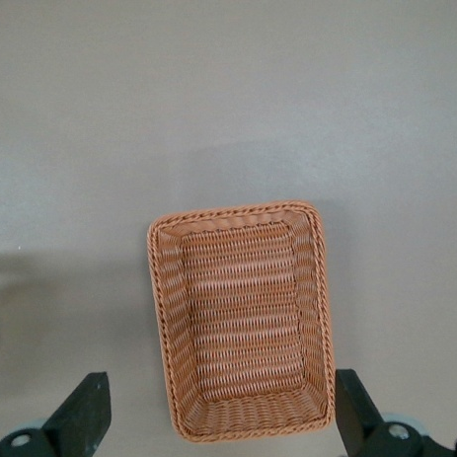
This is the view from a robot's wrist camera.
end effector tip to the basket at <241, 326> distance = 44.6 cm
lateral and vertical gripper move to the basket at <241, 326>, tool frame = 0.4 cm to the right; 12.9 cm down
